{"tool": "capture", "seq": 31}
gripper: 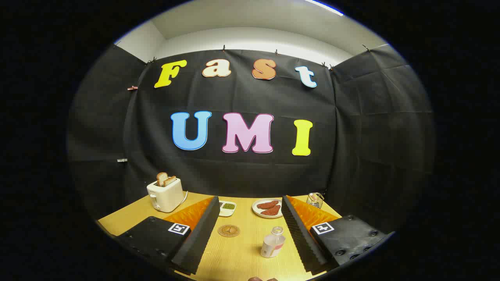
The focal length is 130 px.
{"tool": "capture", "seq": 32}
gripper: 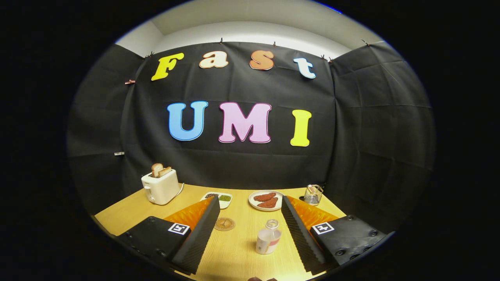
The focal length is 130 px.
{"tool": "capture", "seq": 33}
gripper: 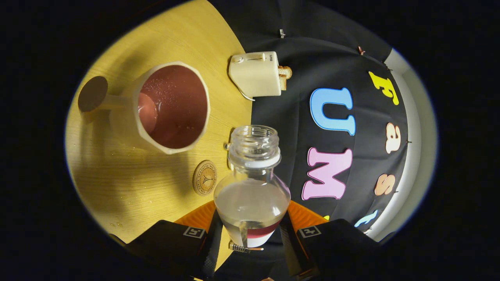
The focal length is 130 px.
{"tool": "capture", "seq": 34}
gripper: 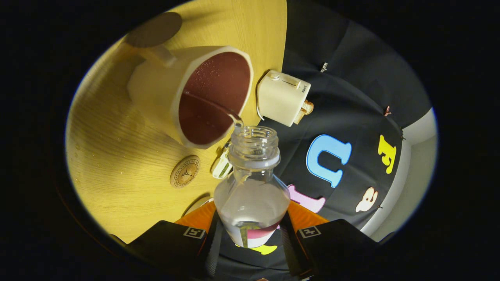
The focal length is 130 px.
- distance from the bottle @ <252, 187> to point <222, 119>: 71 millimetres
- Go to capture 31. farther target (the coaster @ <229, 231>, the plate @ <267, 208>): the plate
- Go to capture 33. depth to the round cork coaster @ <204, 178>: 260 millimetres
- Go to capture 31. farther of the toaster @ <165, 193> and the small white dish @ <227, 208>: the small white dish
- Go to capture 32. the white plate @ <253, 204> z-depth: 530 millimetres
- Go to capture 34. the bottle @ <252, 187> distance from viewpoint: 87 millimetres
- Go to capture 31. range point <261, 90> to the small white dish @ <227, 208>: 931 millimetres
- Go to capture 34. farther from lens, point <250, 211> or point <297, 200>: point <297, 200>
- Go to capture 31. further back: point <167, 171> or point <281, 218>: point <167, 171>
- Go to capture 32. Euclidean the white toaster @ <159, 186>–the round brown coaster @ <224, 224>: 366 millimetres
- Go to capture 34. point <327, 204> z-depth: 629 millimetres
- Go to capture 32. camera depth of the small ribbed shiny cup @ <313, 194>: 551 millimetres
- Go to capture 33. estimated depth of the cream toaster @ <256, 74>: 336 millimetres
